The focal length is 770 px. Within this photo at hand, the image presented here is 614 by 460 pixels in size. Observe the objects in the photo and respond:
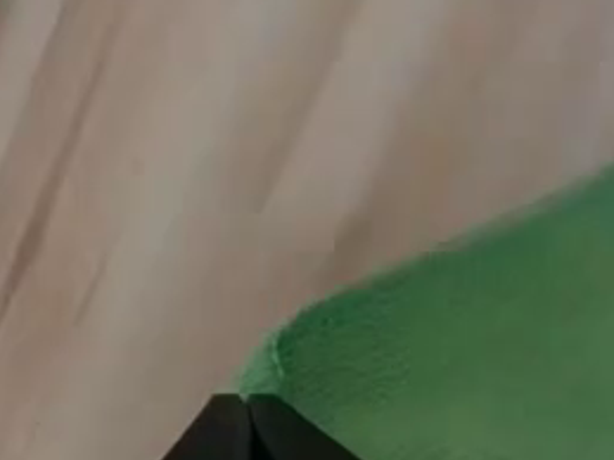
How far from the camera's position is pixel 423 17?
0.198 m

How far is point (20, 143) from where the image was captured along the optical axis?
0.766 feet

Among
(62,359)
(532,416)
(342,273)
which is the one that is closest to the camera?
(532,416)

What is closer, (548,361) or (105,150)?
(548,361)

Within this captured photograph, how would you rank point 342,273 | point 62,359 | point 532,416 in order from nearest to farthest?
point 532,416 < point 342,273 < point 62,359

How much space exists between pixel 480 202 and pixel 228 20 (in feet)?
0.280

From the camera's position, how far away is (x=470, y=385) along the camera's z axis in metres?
0.171

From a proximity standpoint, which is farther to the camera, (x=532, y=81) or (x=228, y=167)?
(x=228, y=167)

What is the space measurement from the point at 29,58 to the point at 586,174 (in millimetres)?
164

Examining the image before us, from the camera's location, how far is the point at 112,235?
0.217 m

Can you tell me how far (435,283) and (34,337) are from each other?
0.119 m

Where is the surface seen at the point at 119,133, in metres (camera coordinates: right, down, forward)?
(-0.055, -0.028, 0.222)

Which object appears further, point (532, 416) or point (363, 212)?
point (363, 212)

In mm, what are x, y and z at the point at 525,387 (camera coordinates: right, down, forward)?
(46, 34, 170)

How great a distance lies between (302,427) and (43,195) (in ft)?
0.529

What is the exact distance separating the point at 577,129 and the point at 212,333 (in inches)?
3.89

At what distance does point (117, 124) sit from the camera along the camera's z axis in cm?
22.2

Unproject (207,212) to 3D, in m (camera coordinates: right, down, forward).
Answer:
(-0.027, -0.005, 0.208)

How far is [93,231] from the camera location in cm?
21.9

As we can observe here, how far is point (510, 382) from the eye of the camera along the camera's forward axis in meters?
0.171

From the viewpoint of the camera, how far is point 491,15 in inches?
7.59

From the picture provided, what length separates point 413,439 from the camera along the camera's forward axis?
0.166 meters
